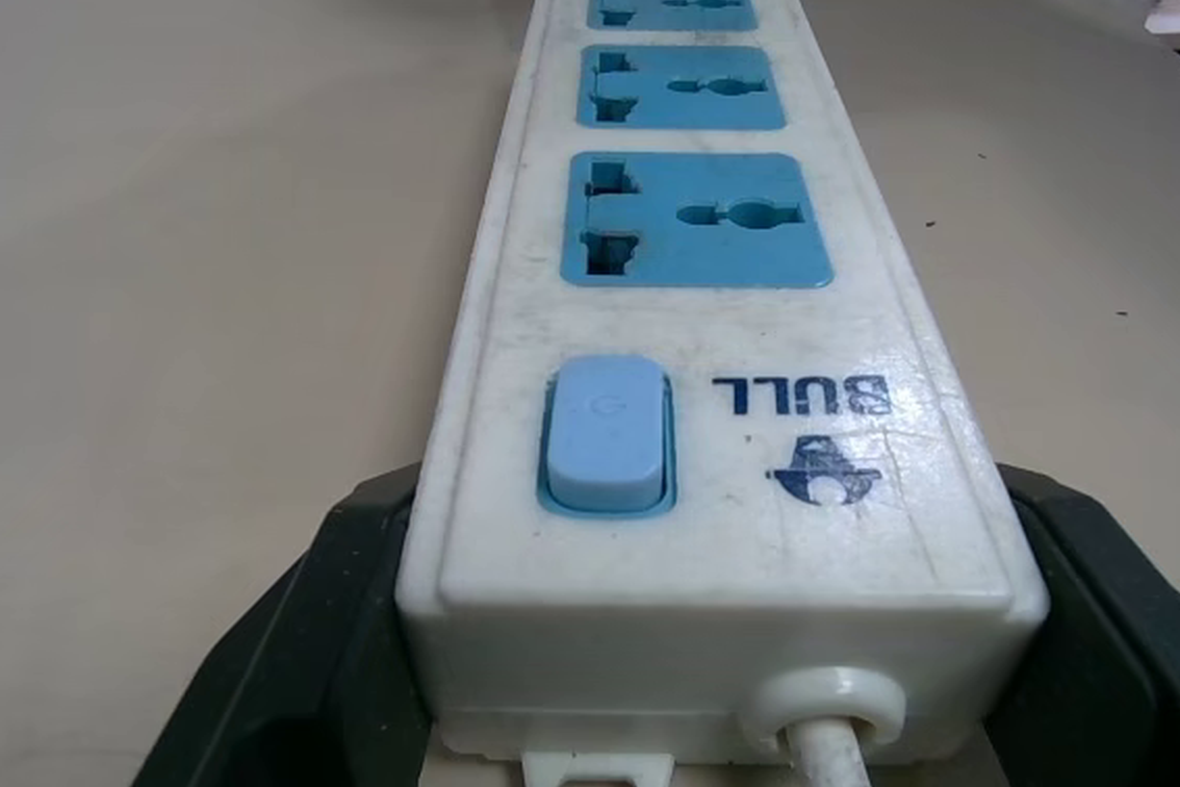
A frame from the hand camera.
### The power strip vs the switch: which is smaller in real life?
1) the switch
2) the power strip
1) the switch

### Measured from the camera's view, what's the offset of the switch near (606, 411) from the power strip near (714, 521) in left/right, up/down and forward/back?
1.0 centimetres to the left, 1.0 centimetres up, 0.6 centimetres forward.

